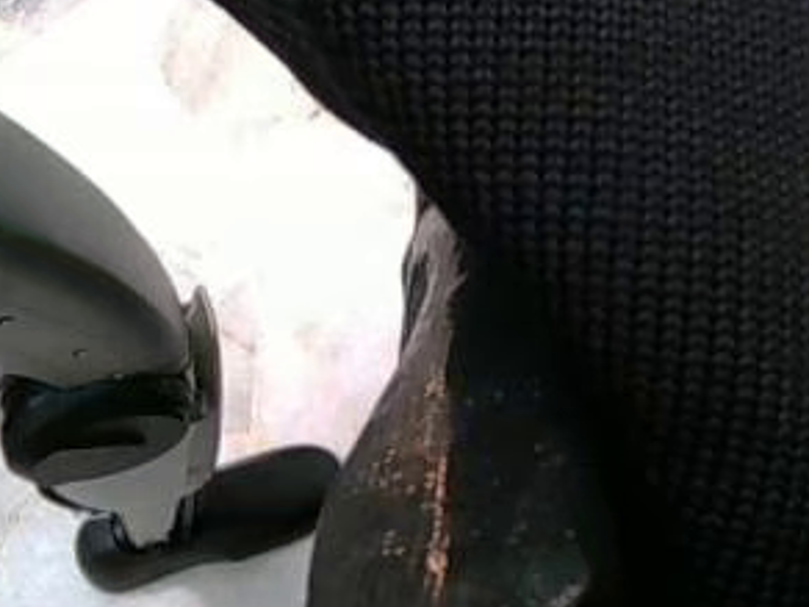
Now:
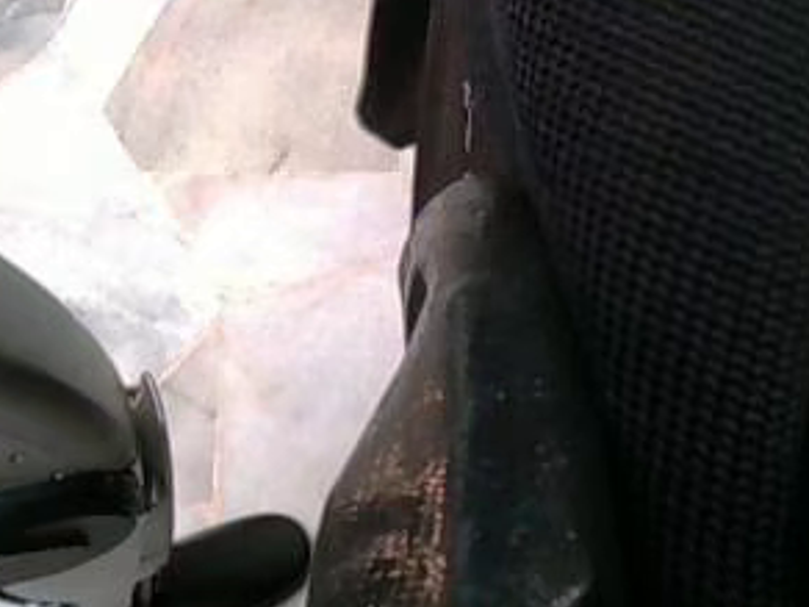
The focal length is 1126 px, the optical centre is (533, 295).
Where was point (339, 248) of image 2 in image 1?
[378, 193]
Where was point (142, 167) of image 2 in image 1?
[188, 109]
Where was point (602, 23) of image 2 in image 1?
moved
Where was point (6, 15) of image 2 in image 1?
out of view
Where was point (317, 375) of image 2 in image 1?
[353, 314]
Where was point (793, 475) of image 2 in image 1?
on the gripper
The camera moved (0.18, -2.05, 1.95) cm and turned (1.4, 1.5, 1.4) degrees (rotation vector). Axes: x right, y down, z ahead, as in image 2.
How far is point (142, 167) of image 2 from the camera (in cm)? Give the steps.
Match in image 1: (188, 109)
Lens distortion: small
With the camera's turn undone = (188, 109) rotated by (-1.4, -1.5, -1.4) degrees = (153, 145)
Shift in y = 145 - 167 = -22 px
Pixels from centre = 145 - 295 = -150 px
Depth = (focal length * move down - pixels from centre * move ahead) / shift = (1126 * (-2.05) - (-150) * 1.95) / (-22) = (-2308.3 - (-292.5)) / (-22) = -2015.8 / (-22) = 91.6 cm
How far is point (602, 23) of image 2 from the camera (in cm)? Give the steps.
Match in image 1: it moved, so can't triangulate
Depth ~ 6.4 cm
